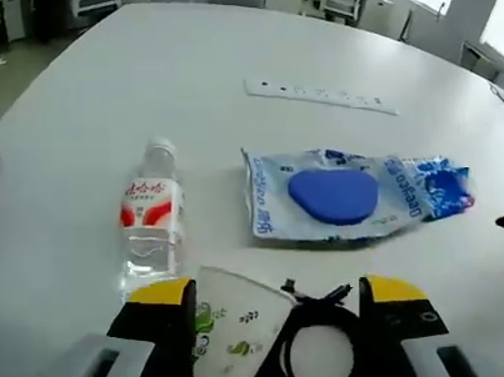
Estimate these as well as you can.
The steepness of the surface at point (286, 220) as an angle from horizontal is 9°.
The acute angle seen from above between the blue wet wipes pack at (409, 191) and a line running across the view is 4°.
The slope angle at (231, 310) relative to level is 9°.
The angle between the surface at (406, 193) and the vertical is 57°.
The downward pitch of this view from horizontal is 52°.
